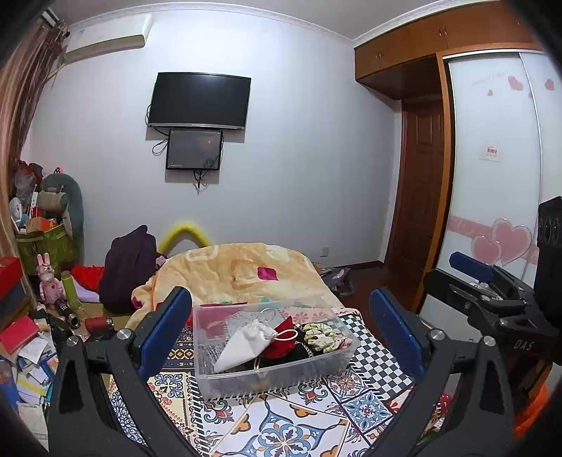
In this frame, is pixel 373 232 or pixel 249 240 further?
pixel 373 232

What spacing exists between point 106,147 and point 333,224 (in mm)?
2121

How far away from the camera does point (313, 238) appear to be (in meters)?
2.017

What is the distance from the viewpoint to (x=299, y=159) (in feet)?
5.781

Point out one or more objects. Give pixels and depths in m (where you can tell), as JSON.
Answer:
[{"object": "white drawstring pouch", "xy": [242, 346], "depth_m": 0.270}, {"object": "yellow blanket", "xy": [239, 271], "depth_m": 0.868}, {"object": "door", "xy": [418, 197], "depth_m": 1.916}, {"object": "red pouch", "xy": [281, 334], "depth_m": 0.285}, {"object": "dark bag", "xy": [130, 267], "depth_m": 0.722}, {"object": "clear plastic box", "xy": [281, 376]}]

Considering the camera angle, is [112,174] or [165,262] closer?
[165,262]

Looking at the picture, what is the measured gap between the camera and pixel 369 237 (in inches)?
91.09

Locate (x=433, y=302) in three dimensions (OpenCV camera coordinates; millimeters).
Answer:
(1071, 530, 1170)

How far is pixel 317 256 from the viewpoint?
82.31 inches

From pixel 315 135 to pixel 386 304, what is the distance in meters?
1.884

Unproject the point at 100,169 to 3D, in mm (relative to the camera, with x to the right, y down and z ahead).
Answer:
(-1364, -430, 1163)

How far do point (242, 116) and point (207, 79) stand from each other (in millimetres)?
417

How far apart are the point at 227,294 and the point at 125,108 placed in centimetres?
153.7

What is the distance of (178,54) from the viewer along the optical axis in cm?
114.5

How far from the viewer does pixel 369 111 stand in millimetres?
1909

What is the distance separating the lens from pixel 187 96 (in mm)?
1238

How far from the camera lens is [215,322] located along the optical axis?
0.371 m

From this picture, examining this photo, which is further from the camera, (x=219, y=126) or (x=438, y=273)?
(x=219, y=126)
